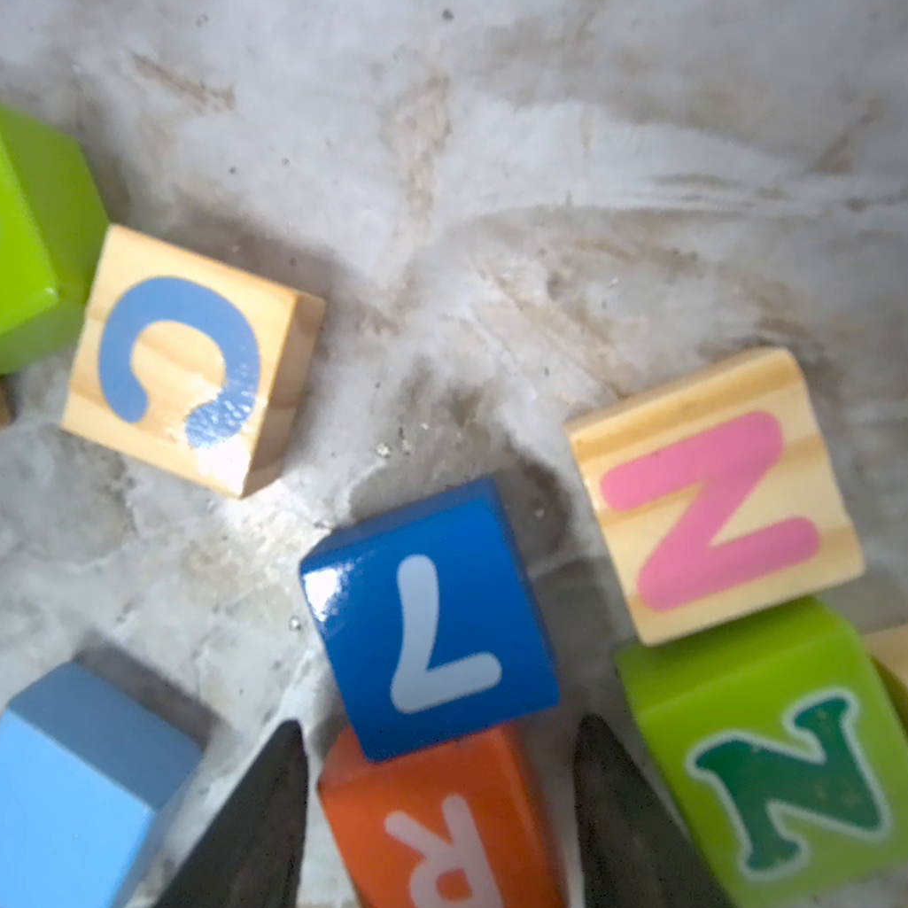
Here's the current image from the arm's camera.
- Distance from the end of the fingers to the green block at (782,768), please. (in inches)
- 1.9 inches
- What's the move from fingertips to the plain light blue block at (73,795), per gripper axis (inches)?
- left 2.3 inches / down 0.1 inches / back 0.2 inches
